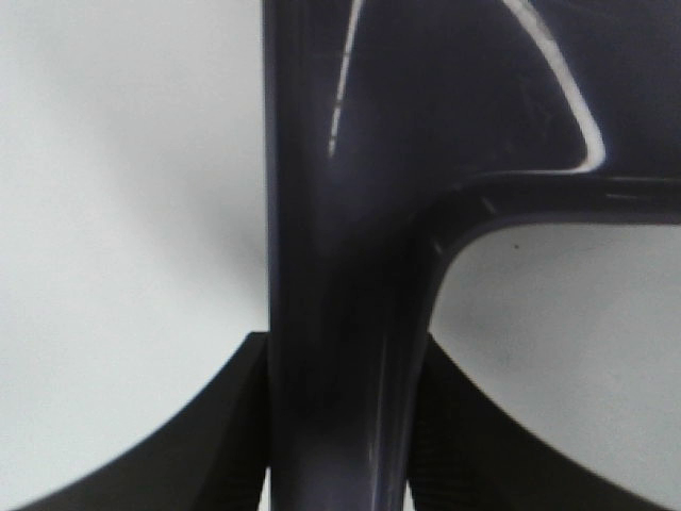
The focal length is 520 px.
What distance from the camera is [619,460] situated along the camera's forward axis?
151 millimetres

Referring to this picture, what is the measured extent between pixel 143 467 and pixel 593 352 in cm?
12.3

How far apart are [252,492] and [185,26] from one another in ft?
0.399

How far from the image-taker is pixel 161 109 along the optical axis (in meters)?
0.157

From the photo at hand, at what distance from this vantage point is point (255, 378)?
9.5 cm

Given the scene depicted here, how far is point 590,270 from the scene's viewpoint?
14.1 centimetres

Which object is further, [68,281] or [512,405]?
[68,281]

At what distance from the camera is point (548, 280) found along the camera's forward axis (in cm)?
14.4

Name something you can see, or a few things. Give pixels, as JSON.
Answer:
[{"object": "dustpan handle", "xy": [341, 318]}]

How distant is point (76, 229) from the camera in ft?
0.562

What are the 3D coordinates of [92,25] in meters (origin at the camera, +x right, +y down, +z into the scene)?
(-0.072, -0.061, 0.156)

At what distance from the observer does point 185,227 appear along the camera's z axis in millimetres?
163

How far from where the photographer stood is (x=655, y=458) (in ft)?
0.487

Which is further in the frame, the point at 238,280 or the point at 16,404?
the point at 16,404

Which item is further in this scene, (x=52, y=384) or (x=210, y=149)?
(x=52, y=384)

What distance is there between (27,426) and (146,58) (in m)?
0.140

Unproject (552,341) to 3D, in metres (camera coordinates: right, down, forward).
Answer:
(0.060, 0.030, 0.147)

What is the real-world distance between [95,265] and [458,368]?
12.7 cm
